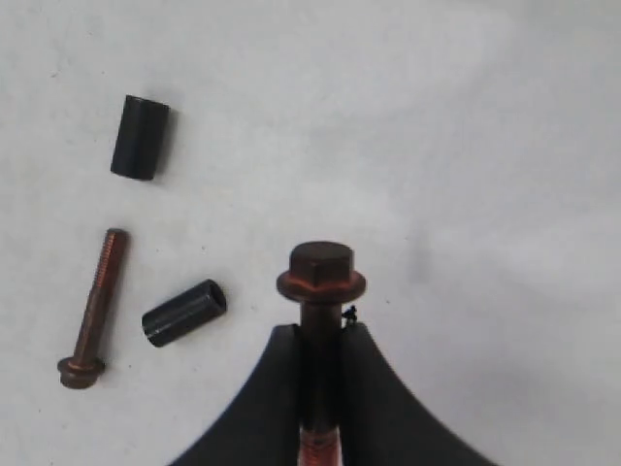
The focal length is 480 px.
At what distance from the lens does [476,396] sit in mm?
238

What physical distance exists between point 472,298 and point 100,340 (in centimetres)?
17.9

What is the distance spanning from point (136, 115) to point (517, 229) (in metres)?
0.179

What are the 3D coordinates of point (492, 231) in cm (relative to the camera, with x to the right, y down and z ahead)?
(8.3, 0.9, 22.7)

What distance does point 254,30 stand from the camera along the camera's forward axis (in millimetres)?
216

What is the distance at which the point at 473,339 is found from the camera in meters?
0.234

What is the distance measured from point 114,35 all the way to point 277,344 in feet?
0.579

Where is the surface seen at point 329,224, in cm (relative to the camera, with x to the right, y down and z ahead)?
(0.6, 0.6, 22.7)

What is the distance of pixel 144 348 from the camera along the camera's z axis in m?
0.236

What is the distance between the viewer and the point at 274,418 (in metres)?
0.079

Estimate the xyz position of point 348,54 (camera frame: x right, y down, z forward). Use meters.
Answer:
(0.015, -0.071, 0.217)

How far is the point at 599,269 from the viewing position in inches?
9.02

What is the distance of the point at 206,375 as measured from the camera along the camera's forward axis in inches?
9.36

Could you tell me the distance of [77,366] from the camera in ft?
0.729

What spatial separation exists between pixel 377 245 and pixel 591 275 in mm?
102

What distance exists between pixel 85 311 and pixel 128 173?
0.071m

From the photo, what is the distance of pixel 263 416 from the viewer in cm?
7.9

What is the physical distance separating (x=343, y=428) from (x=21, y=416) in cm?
21.0
